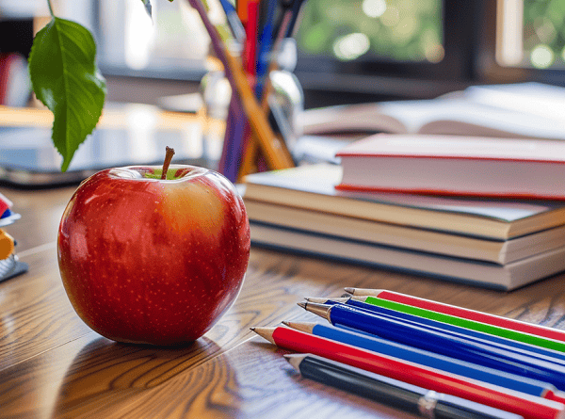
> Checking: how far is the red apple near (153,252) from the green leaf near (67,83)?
about 9 cm
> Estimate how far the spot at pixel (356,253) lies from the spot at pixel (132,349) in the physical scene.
about 17 cm
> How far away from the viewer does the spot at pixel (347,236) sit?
about 57 cm
